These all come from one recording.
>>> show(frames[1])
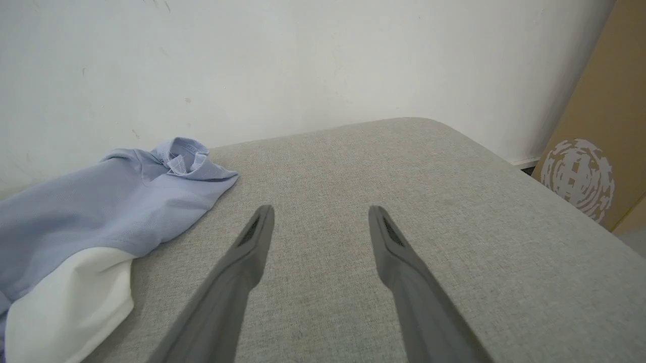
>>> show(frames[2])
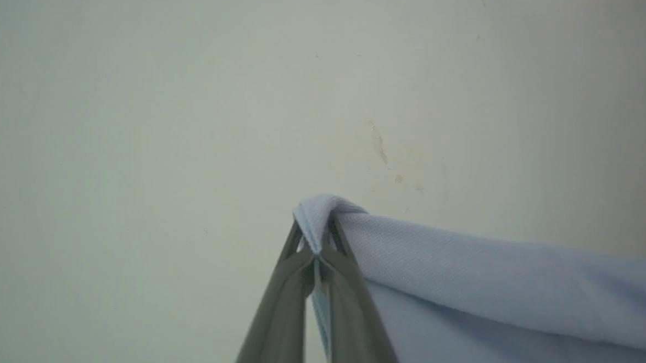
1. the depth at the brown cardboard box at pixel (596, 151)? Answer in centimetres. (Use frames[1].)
About 55cm.
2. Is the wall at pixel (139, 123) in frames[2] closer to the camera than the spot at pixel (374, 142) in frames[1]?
No.
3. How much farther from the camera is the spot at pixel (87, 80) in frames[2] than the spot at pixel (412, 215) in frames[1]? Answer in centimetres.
23cm.
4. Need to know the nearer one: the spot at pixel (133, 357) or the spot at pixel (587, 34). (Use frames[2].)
The spot at pixel (133, 357).
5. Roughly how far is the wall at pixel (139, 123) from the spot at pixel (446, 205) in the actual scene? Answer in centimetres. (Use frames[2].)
About 58cm.
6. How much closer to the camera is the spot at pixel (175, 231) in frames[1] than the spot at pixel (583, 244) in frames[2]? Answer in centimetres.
34cm.
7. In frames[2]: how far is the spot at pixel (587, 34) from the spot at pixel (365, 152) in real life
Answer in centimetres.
About 58cm.
